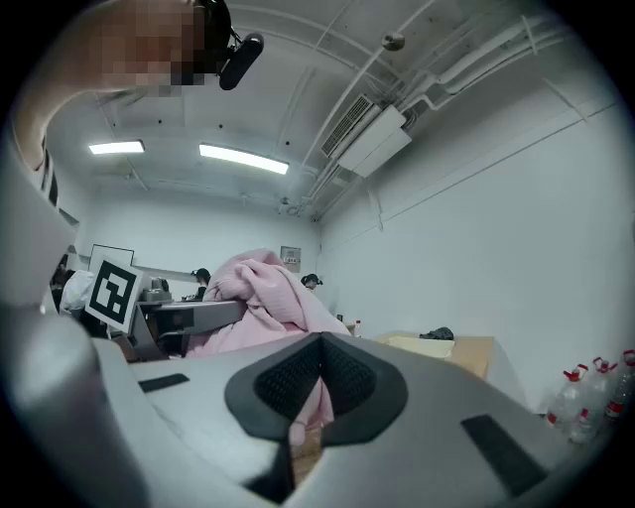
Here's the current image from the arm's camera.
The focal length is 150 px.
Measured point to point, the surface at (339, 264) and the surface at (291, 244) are 1.26 m apart.
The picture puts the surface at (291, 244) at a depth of 3.44 m.
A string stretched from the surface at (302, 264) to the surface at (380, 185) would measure 2.31 m.
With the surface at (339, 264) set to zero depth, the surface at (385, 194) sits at -0.79 m.
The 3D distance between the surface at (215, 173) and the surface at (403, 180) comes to 3.45 m.
